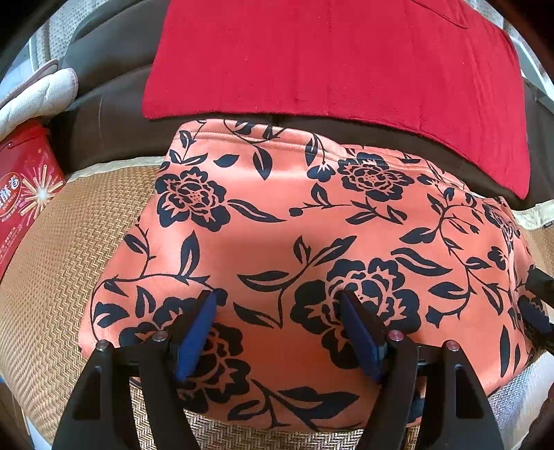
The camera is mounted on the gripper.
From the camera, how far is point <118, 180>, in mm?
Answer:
~225 millimetres
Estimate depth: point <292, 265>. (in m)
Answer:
~0.13 metres
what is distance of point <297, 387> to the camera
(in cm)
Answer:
~8 centimetres
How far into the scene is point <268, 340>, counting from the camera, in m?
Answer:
~0.10 metres
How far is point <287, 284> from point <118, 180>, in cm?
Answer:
~27 centimetres
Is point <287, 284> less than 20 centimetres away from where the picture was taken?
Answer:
yes
